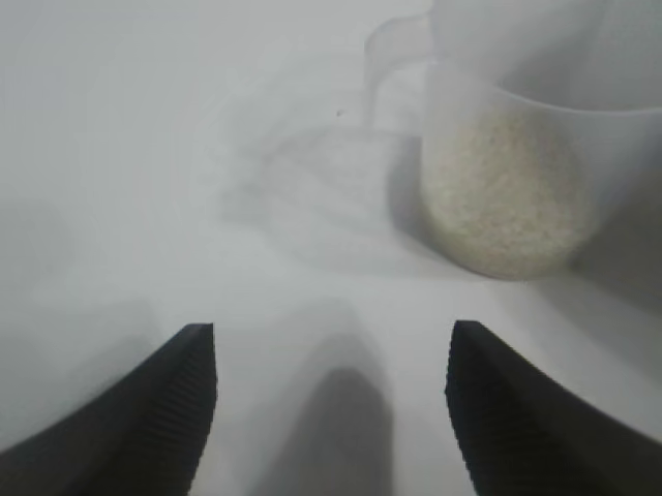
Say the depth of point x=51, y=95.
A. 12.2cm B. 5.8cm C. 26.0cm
C
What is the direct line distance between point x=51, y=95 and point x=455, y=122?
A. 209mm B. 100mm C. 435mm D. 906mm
A
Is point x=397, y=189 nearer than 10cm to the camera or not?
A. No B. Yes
A
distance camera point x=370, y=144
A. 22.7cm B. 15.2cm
A
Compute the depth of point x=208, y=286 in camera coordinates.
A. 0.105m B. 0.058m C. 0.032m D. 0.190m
D
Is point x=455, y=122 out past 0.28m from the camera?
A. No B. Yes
A
